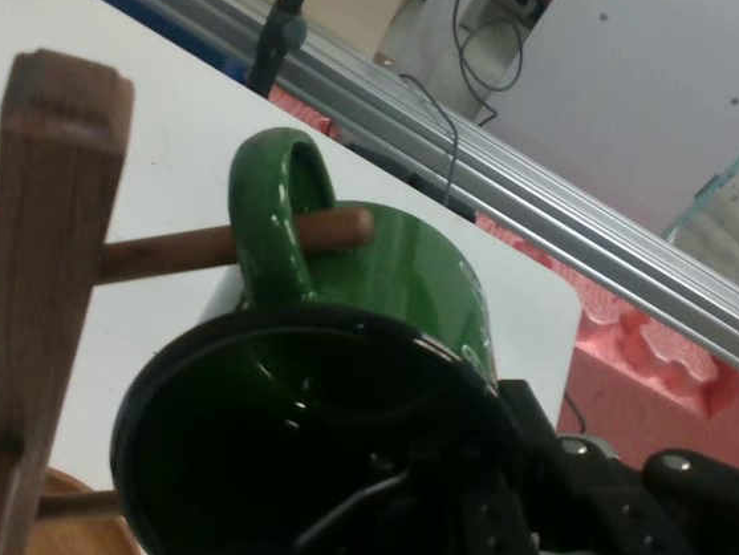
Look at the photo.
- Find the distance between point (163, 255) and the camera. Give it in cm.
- Around 18.8 centimeters.
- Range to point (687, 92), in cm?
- Around 96.9 centimeters.
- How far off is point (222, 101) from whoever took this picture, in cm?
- Around 67.5 centimeters.
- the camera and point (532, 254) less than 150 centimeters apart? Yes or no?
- Yes.
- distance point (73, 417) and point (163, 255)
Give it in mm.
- Around 300 millimeters.
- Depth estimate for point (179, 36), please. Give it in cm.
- Around 91.5 centimeters.
